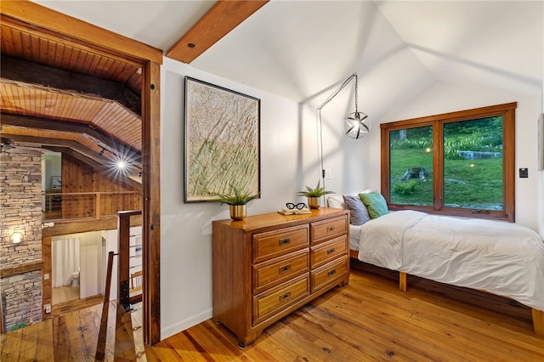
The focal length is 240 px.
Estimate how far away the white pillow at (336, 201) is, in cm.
328.5
